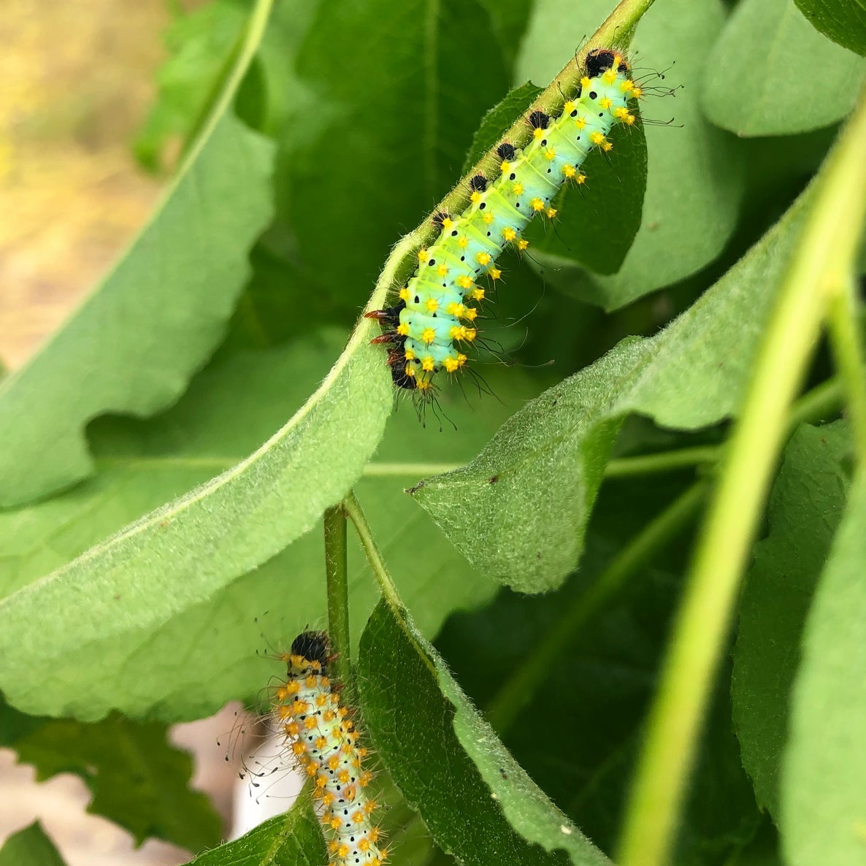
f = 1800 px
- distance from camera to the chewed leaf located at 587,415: 15.3cm.
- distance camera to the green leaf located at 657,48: 20.5cm.
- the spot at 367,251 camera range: 23.3cm.
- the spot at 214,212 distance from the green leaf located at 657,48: 5.9cm.
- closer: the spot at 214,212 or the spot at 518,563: The spot at 518,563.
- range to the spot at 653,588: 22.8cm.
